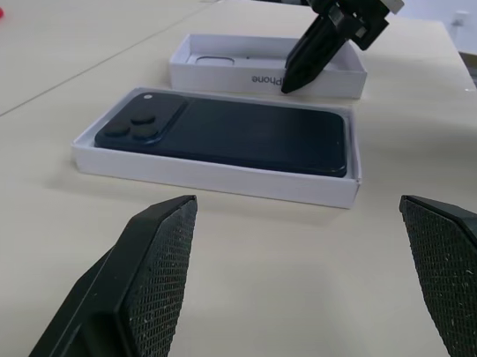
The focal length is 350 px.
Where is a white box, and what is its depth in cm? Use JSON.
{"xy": [289, 187], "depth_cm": 20.3}
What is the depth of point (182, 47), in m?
0.351
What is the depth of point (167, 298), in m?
0.077
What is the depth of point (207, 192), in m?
0.211
